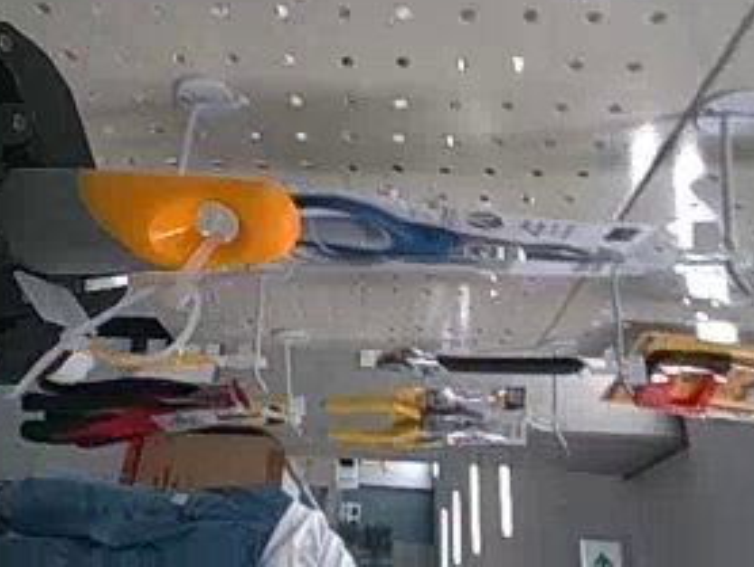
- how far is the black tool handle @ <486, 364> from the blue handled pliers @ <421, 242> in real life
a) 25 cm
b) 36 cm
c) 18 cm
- c
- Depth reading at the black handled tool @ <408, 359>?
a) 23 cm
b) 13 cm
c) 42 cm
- c
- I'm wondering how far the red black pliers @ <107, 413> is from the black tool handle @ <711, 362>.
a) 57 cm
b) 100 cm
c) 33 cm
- a
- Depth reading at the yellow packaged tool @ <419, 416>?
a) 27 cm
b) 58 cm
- b
